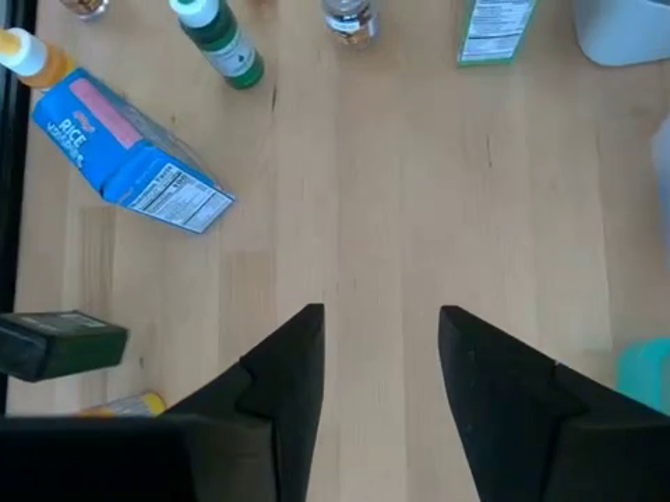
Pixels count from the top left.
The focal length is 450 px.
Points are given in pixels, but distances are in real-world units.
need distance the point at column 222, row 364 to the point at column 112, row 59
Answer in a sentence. The 3D distance between the point at column 222, row 364 and the point at column 112, row 59 comes to 28.4 cm.
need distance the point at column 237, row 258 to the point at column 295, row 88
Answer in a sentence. The 3D distance between the point at column 237, row 258 and the point at column 295, row 88 comes to 14.4 cm.
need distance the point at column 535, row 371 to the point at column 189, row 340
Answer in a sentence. The 3D distance between the point at column 535, row 371 and the point at column 189, row 340 comes to 32.5 cm.
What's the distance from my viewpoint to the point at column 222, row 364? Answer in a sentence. The point at column 222, row 364 lies at roughly 35.0 cm from the camera.
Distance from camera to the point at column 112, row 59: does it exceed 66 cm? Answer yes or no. no
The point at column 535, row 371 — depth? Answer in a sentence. Looking through the camera, the point at column 535, row 371 is about 7.0 cm away.
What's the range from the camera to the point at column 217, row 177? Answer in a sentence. The z-distance from the camera to the point at column 217, row 177 is 36.7 cm.
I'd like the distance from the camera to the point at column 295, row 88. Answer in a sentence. From the viewpoint of this photo, the point at column 295, row 88 is 36.4 cm away.
